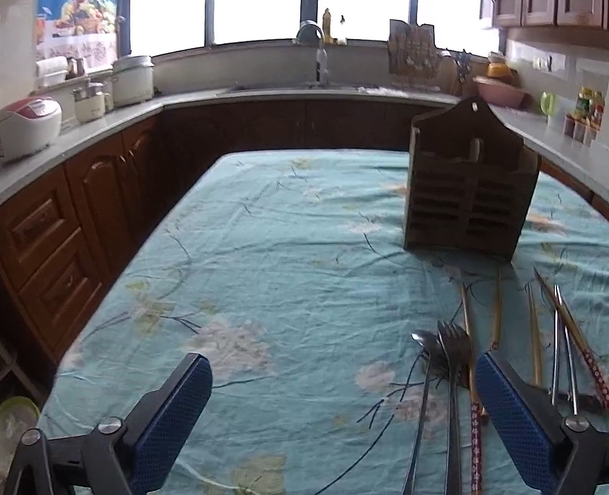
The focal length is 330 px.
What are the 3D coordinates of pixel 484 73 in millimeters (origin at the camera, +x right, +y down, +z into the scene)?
(981, -985, 1525)

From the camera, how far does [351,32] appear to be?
5.385ft

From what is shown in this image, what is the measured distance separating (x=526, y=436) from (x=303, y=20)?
2.070 metres

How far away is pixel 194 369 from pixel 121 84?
6.075 feet

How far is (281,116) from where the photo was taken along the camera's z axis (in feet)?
4.229

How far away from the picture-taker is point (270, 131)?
1.321 metres

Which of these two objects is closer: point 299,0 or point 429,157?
point 429,157

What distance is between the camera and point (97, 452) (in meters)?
0.056

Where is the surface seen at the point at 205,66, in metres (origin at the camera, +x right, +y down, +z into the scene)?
(-0.593, -1.032, 1.702)

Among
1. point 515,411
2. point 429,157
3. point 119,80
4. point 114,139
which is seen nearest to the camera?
point 515,411

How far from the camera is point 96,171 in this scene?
960 millimetres

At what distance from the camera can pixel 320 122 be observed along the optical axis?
127.6 centimetres

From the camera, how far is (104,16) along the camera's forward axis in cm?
131.9

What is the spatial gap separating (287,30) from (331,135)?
93.7cm

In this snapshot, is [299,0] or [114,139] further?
[299,0]

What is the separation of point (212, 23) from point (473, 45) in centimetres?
155.6

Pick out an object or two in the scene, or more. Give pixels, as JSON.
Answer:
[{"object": "fork", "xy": [452, 426]}, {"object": "patterned red chopstick", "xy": [475, 452]}, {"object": "tablecloth", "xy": [286, 270]}]

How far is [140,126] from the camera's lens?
1.170 metres
